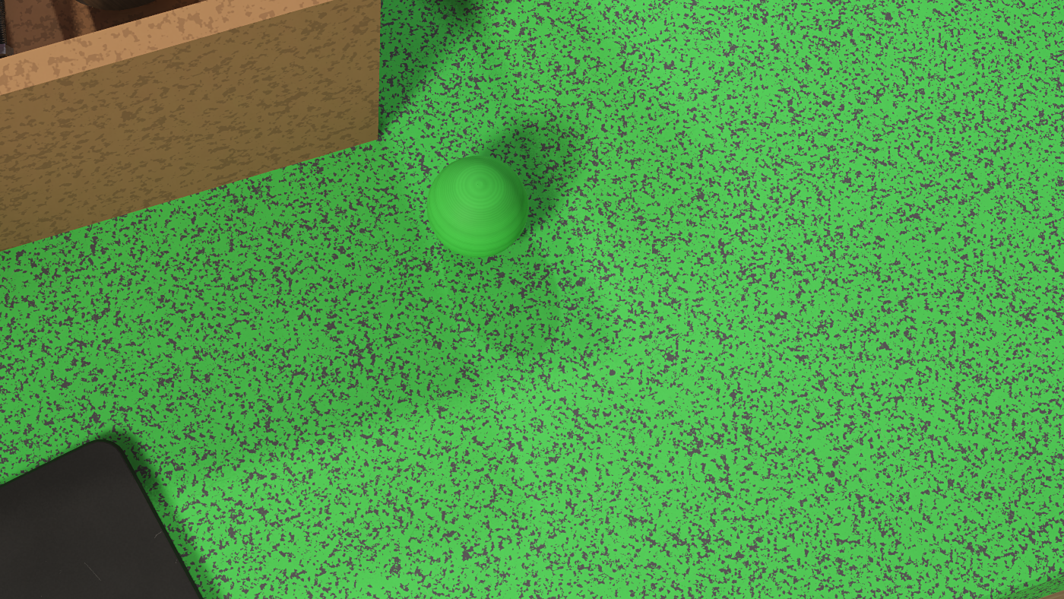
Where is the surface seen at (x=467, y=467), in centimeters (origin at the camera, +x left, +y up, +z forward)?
(2.4, -6.4, 97.4)

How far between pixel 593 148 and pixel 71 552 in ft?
0.866

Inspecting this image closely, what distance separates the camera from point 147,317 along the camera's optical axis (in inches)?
38.97

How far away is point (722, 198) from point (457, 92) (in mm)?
116

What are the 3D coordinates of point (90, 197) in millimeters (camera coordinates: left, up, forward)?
(170, 39, 983)

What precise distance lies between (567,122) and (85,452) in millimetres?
236

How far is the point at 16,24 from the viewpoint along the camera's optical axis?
3.392 feet

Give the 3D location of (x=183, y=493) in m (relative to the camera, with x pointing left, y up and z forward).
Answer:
(0.131, -0.073, 0.962)

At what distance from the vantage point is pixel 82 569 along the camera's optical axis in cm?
93.9

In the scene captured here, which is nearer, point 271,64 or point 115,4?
point 271,64

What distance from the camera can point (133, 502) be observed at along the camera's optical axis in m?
0.951

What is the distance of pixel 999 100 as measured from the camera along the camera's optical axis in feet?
3.453

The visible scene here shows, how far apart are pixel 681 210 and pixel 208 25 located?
0.718 ft

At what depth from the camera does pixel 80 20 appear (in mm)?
1036

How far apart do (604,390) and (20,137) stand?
0.242m

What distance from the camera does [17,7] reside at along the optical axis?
1037 millimetres

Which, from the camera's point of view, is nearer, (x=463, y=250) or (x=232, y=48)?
(x=232, y=48)

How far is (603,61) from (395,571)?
234 mm

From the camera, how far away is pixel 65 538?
944 mm

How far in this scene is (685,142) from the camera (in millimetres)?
1035
